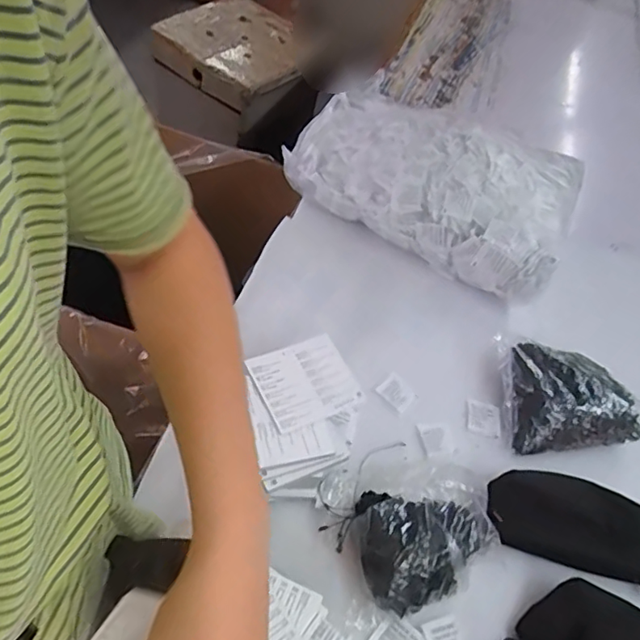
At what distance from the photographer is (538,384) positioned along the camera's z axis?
65.8cm

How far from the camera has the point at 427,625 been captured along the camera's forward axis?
0.506 meters

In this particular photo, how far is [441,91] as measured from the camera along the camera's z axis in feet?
3.790

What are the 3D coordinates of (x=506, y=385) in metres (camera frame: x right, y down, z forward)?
(0.224, 0.078, 0.672)

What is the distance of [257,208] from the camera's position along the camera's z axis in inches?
45.32

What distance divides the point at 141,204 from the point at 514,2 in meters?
1.436

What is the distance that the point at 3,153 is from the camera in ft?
0.737

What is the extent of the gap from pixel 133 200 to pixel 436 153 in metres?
0.563

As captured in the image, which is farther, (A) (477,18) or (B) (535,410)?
(A) (477,18)

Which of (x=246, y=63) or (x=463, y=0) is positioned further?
(x=246, y=63)

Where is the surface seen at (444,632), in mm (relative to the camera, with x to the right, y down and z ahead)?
(113, 284, 507)

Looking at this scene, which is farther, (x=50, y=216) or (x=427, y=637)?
(x=427, y=637)

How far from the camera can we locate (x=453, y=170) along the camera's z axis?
0.788 m

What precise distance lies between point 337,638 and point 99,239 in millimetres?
390

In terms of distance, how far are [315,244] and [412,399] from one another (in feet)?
0.898

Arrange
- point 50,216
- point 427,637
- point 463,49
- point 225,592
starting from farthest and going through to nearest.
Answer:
point 463,49 > point 427,637 > point 225,592 > point 50,216

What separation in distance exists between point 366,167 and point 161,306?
505 millimetres

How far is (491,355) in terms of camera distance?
0.699 meters

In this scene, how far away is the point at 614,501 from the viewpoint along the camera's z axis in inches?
23.10

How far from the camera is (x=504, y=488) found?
0.580 meters

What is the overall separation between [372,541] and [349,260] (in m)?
0.412

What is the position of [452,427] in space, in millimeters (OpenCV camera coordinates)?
(153, 125, 646)

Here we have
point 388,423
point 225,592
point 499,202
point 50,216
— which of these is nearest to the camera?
point 50,216
